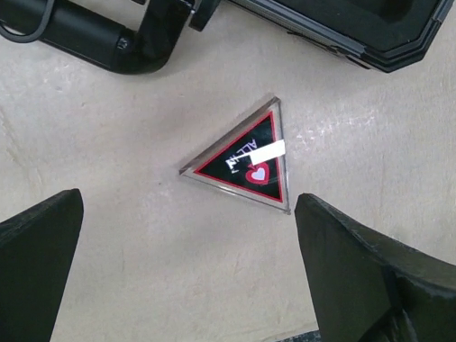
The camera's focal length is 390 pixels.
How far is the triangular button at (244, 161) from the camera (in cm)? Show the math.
Real size ≈ 5.5 cm
Edges: (233, 194), (264, 104)
Size in the image = sqrt((264 - 233)^2 + (194 - 104)^2) = 95 px
Distance from the camera = focal length * real size / size in the image = 390 * 5.5 / 95 = 22.6 cm
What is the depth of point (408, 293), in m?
0.07
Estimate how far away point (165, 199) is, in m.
0.23
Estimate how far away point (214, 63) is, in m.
0.21
